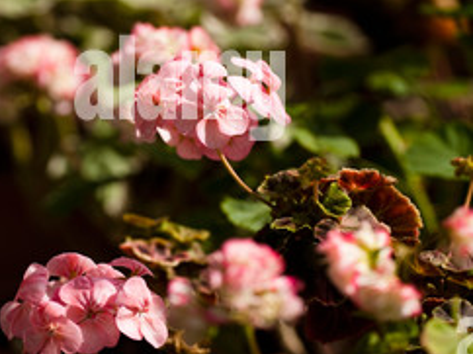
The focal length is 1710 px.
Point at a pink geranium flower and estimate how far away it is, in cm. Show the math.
Location: (83, 308)
Edge pixels: (0, 315), (163, 302)
Span in the image = √((163 − 0)² + (315 − 302)²) = 164 px
Actual span ≈ 9.6 cm
Depth = focal length × actual span ÷ span in the image = 1710 × 9.6 ÷ 164 = 100.1 cm
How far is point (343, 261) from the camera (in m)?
0.951
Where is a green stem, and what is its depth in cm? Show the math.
Location: (407, 175)
Edge pixels: (384, 118), (436, 231)
Span in the image = √((436 − 384)² + (231 − 118)²) = 124 px
Actual span ≈ 9.0 cm
Depth = focal length × actual span ÷ span in the image = 1710 × 9.0 ÷ 124 = 124.1 cm
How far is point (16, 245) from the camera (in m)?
1.748
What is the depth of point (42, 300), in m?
1.009
